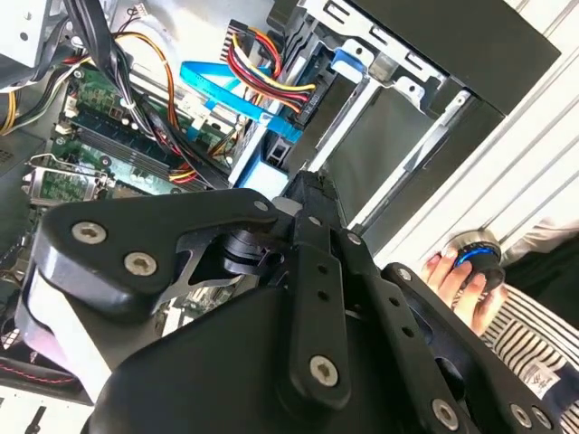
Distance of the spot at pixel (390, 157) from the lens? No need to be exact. ~26 cm
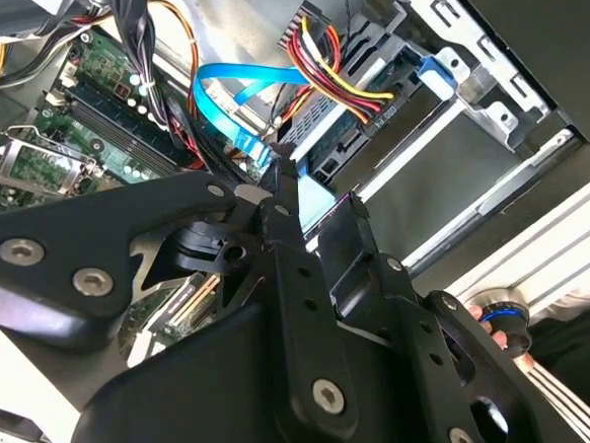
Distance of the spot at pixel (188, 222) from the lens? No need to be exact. ~10 cm
